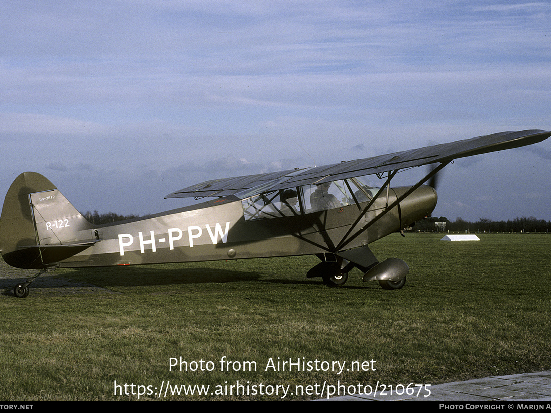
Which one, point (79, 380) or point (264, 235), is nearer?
point (79, 380)

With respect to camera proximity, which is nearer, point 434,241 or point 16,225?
point 16,225

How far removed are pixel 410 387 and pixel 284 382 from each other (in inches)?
40.0

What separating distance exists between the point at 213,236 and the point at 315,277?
410 centimetres

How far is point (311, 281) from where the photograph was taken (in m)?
13.5

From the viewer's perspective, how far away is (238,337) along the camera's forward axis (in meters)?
6.29

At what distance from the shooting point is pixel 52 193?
1012 cm

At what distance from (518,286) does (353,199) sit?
4148 millimetres

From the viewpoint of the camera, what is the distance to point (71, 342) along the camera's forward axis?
610 cm

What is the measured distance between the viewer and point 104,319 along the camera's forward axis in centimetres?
775

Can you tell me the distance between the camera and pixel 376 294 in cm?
1050

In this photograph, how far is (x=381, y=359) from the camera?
5.20m

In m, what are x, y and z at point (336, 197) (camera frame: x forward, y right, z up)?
(11.87, 1.34, 0.19)

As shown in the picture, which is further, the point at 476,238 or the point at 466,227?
the point at 466,227

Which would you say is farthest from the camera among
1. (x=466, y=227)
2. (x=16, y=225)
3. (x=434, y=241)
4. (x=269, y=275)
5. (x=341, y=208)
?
(x=466, y=227)

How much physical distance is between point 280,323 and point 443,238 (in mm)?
38826

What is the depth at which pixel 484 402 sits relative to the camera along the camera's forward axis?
372cm

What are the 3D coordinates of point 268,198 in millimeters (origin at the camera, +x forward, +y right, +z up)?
(11640, -142, 163)

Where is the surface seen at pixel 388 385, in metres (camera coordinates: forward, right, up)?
(4.38, 0.92, -1.46)

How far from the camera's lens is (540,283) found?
41.4 ft

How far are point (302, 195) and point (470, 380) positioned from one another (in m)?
7.47

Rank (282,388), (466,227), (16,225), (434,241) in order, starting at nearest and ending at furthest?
1. (282,388)
2. (16,225)
3. (434,241)
4. (466,227)

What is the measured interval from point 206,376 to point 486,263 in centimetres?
1645
